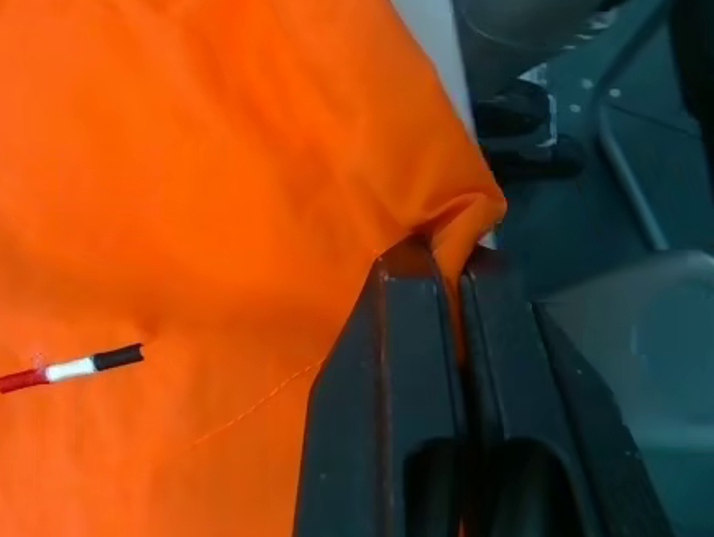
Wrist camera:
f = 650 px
Where along the depth axis is the point at (x=639, y=179), counting from the camera in millimetres?
815 millimetres.

distance from camera to the point at (x=401, y=56) in millimetres?
94 millimetres.

How much farther into the scene does the point at (x=10, y=480) lie than the point at (x=422, y=309) in millimetres?
70 millimetres.

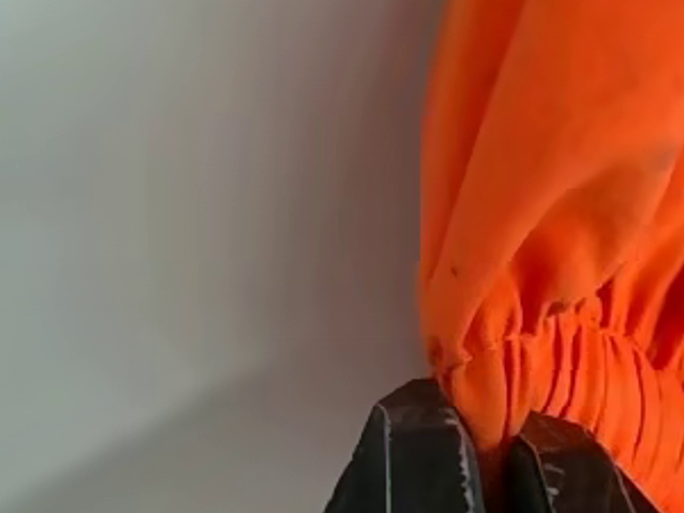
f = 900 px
Where along the depth axis is the point at (x=630, y=411), counting from the camera in millimetres?
103 millimetres.

distance from camera to the point at (x=257, y=76) in millimetres?
105 millimetres.

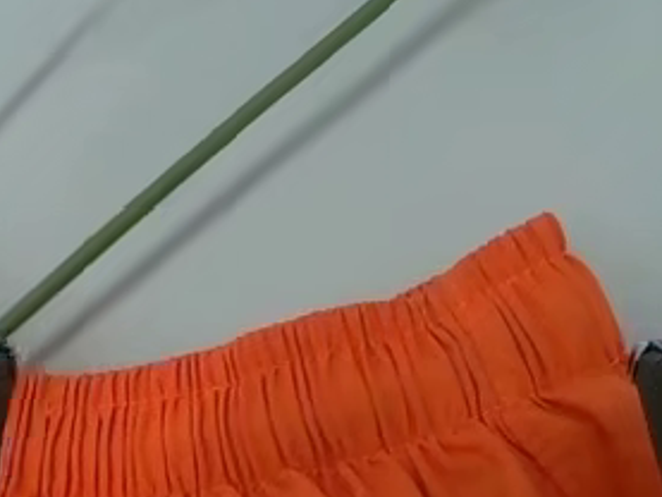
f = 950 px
Where along the depth axis is the point at (x=469, y=469), counting from the camera in millimetres?
134 millimetres.

distance from camera to the point at (x=266, y=189) in millimetres?
194 millimetres.

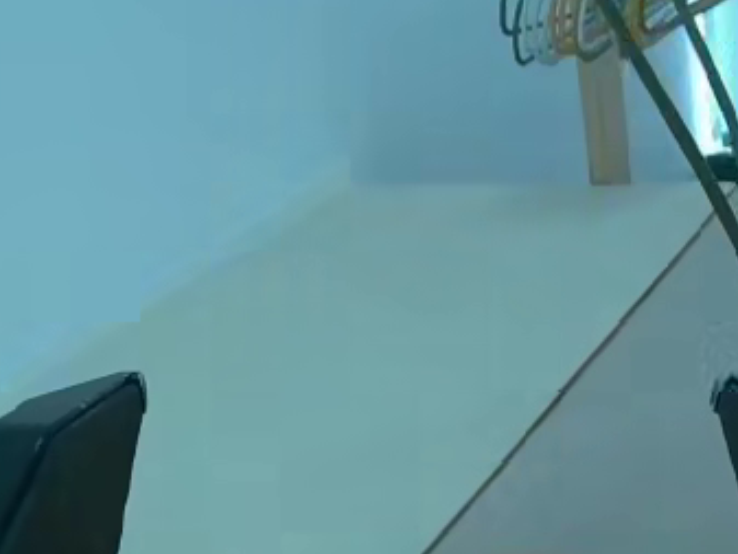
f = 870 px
Where along the depth axis is the point at (x=419, y=428), counting from the camera in millimetres?
460 millimetres.

distance from camera to the point at (x=395, y=436) in millimetres?
456 millimetres.

